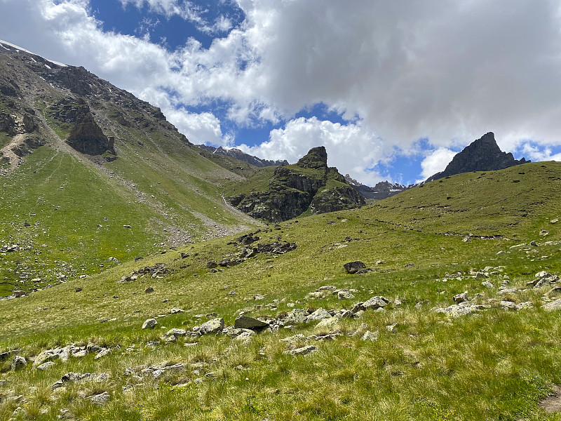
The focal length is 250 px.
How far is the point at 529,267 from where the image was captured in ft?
67.1

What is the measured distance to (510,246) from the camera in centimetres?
3459

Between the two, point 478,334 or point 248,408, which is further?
point 478,334

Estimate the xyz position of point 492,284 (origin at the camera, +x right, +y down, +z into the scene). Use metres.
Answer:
(13.90, 4.85, 16.53)

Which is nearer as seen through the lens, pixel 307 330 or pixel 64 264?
pixel 307 330

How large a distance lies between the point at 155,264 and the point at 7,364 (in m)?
45.7

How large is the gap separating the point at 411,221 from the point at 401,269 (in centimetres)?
3931

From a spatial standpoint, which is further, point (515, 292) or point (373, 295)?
point (373, 295)

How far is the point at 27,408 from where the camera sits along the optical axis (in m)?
7.23

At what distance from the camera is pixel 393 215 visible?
73750 millimetres

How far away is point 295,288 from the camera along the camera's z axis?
98.0ft

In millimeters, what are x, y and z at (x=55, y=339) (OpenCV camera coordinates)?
(-13946, 8003, 15602)

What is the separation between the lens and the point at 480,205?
62312mm

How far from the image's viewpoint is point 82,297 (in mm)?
40125

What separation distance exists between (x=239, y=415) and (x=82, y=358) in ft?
39.0

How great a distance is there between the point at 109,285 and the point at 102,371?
4461 centimetres

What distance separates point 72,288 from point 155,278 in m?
15.0

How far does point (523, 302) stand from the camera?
37.6 feet

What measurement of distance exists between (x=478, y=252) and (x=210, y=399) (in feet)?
130

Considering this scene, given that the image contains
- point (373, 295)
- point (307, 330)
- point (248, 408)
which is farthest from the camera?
point (373, 295)

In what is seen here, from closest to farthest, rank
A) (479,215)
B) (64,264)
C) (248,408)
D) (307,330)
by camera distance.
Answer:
(248,408)
(307,330)
(479,215)
(64,264)

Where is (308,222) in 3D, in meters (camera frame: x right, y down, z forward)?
(8.46, 3.75, 77.06)

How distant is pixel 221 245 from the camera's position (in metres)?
65.1
